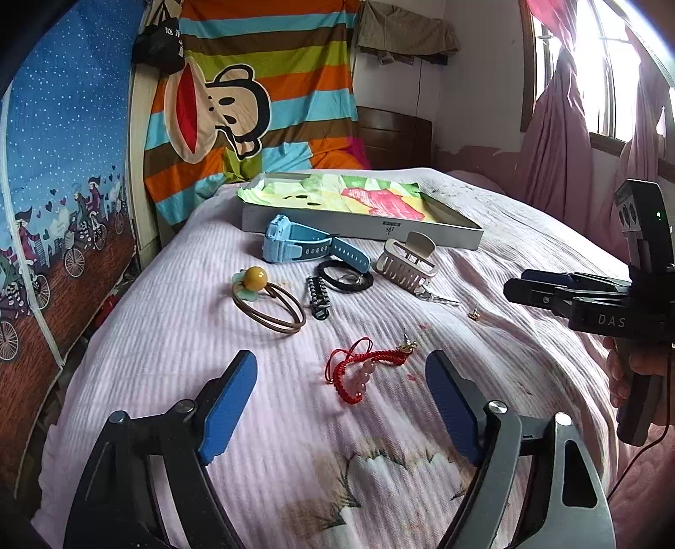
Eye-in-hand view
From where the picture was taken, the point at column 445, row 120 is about 1583 mm away.
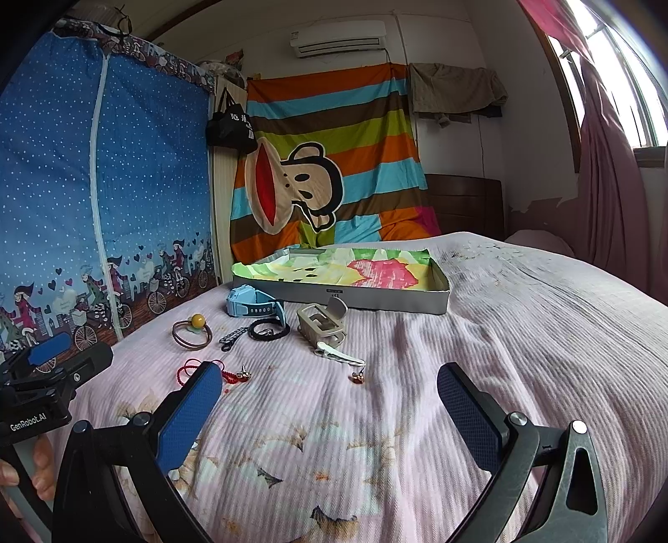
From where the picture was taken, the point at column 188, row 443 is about 70 mm away.
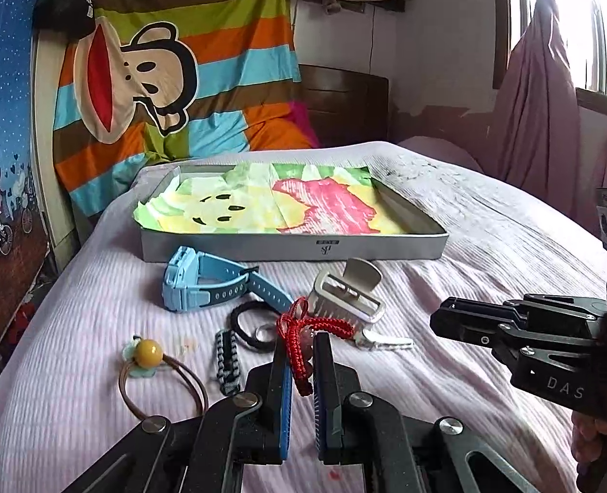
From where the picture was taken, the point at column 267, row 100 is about 1413 mm away.
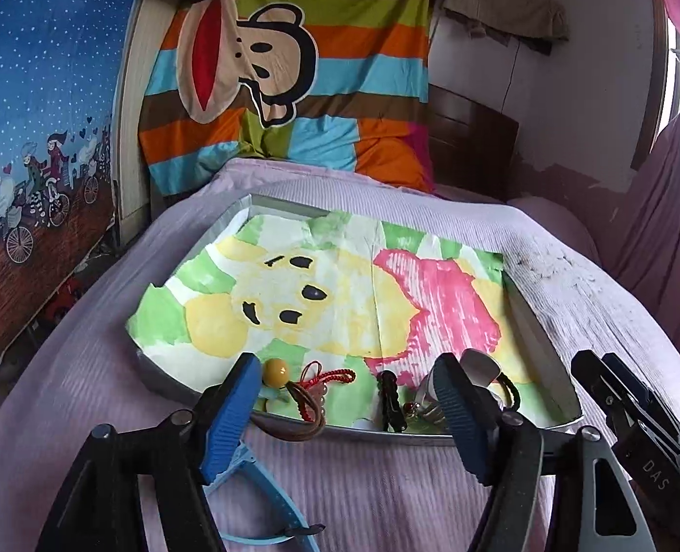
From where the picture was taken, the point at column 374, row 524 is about 126 mm away.
